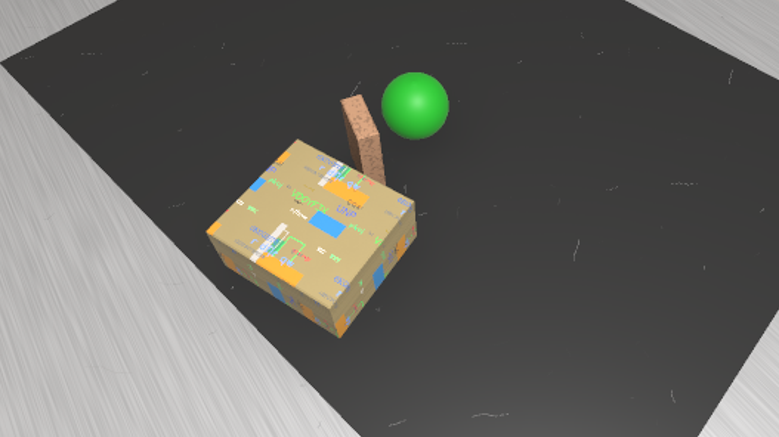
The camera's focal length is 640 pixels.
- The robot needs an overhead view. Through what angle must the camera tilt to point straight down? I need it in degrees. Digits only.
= 32
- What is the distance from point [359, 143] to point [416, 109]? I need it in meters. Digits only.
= 0.046
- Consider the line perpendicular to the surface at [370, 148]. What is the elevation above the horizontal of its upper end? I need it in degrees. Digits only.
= 0
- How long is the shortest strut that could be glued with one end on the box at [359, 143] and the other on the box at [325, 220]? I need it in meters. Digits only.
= 0.008
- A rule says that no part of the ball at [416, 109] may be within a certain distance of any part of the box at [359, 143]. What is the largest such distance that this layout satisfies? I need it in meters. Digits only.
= 0.013
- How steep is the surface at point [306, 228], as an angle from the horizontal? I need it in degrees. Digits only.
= 0
